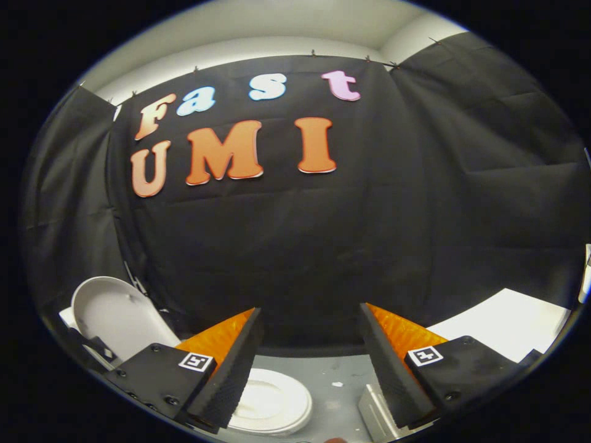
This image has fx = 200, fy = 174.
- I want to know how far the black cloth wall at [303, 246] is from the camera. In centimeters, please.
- 93.7 centimeters.
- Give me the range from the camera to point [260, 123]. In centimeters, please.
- 90.0 centimeters.
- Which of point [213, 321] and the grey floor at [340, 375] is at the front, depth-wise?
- The grey floor at [340, 375].
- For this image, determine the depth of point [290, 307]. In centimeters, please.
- 95.8 centimeters.
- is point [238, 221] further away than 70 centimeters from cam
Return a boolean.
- True
